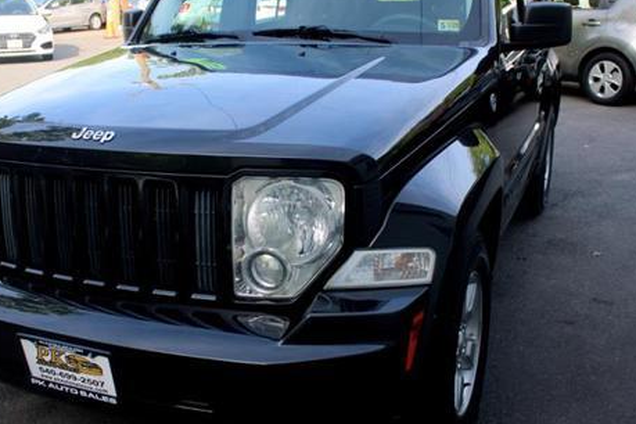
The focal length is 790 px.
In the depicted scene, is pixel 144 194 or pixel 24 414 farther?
pixel 24 414

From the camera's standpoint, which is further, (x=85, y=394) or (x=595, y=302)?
(x=595, y=302)

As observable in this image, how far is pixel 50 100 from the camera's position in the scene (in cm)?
267

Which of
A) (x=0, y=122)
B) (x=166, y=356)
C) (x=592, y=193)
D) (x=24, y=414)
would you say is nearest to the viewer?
(x=166, y=356)

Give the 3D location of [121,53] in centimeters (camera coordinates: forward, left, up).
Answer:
(359, 90, 72)

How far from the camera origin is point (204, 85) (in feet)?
8.98

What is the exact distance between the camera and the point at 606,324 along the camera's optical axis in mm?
4049

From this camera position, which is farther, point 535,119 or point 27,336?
point 535,119

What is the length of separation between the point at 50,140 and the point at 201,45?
1.35m

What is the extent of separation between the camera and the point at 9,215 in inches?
98.2

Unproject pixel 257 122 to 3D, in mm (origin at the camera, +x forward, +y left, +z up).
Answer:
(2295, 178, 260)

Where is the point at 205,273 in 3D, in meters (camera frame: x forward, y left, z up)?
(2.23, 0.32, -0.17)

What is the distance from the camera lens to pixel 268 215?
218 centimetres

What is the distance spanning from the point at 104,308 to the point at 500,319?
2.40m

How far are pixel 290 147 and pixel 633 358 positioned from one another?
2.34 meters

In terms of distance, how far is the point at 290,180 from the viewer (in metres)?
2.14

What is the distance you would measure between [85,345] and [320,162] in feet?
2.80

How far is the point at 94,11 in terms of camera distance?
31620 millimetres

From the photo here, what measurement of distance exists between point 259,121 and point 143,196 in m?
0.40

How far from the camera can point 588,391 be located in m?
3.35

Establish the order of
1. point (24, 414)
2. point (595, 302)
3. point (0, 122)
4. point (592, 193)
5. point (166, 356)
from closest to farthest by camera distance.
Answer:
point (166, 356)
point (0, 122)
point (24, 414)
point (595, 302)
point (592, 193)

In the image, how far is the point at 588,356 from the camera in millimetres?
3684

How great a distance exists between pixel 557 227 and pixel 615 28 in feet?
19.3
